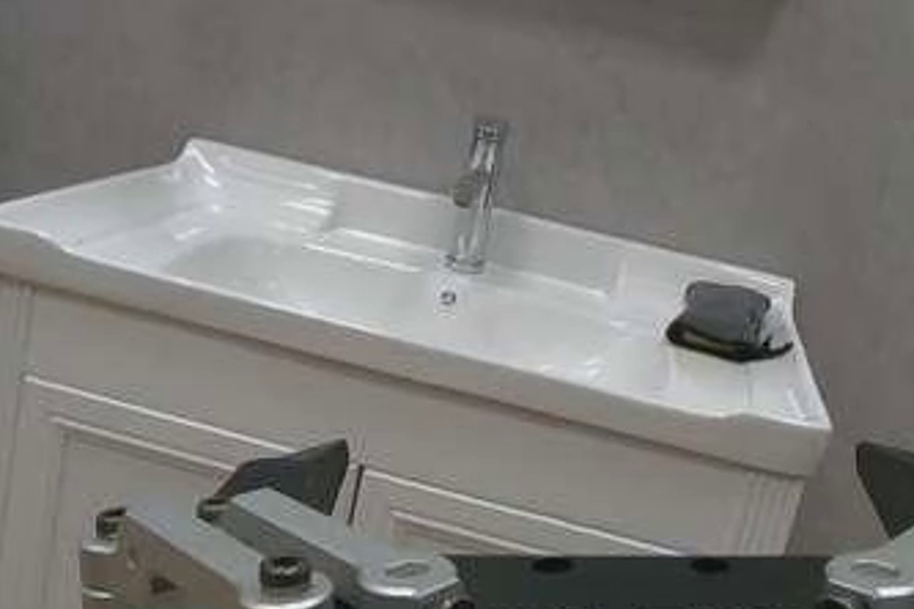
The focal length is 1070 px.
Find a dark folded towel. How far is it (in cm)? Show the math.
Position in the image: (728, 316)
Endpoints: (682, 311), (792, 333)
Size in the image = sqrt((792 - 682)^2 + (333 - 311)^2) = 112 px
Actual size: about 12.6 cm
Distance from the camera = focal length * actual size / size in the image = 1070 * 12.6 / 112 = 120.4 cm
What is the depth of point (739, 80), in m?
1.325
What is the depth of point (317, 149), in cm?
140.4
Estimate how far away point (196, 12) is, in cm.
139.4
